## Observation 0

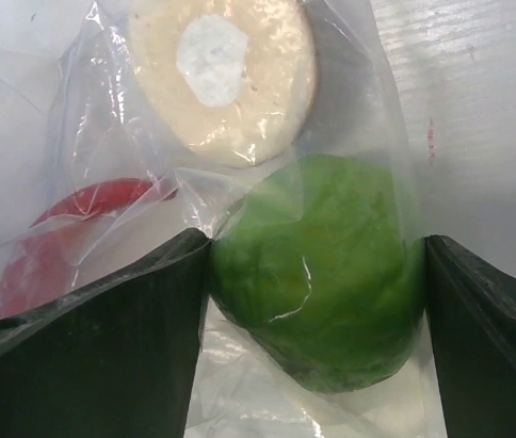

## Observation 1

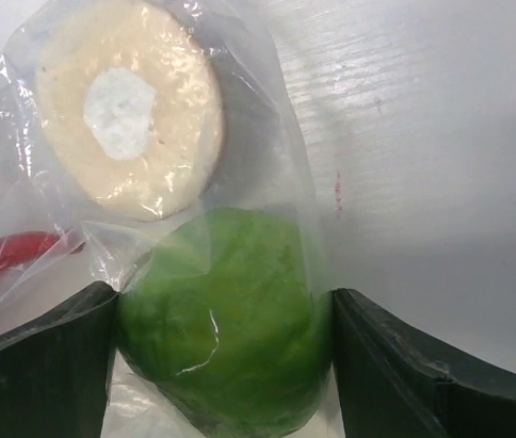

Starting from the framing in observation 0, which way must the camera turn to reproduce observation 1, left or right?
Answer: Right.
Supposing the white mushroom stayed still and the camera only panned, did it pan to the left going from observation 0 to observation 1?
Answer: No.
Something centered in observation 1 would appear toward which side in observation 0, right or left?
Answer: Right.
